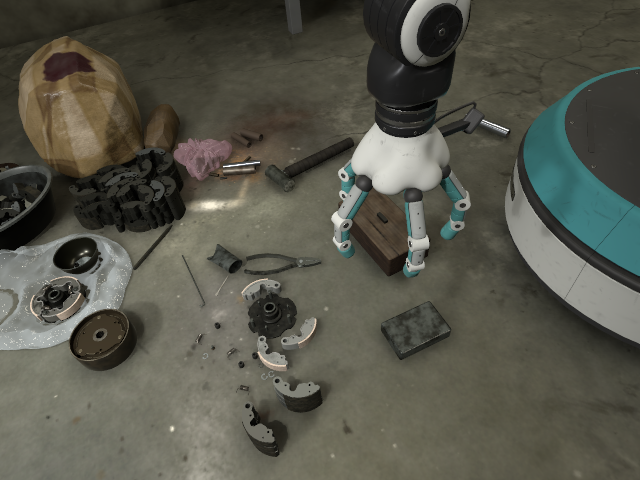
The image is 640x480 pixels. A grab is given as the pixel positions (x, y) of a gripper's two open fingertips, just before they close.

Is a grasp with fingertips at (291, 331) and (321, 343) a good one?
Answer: Yes

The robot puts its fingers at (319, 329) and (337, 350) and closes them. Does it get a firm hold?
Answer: No

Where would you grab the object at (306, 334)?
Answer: [[295, 330], [311, 347]]

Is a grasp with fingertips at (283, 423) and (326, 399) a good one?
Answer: No

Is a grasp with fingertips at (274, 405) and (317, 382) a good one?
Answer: Yes

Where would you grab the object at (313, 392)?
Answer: [[290, 418], [302, 378]]

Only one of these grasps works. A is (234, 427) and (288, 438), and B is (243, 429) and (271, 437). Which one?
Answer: A

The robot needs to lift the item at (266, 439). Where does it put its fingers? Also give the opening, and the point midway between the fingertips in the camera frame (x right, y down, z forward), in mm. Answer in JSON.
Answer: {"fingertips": [[244, 443], [269, 423]], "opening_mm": 48, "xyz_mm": [-99, 306, 702]}

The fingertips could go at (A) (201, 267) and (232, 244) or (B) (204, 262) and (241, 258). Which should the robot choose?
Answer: A

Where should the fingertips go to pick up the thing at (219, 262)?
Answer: [[212, 268], [232, 251]]

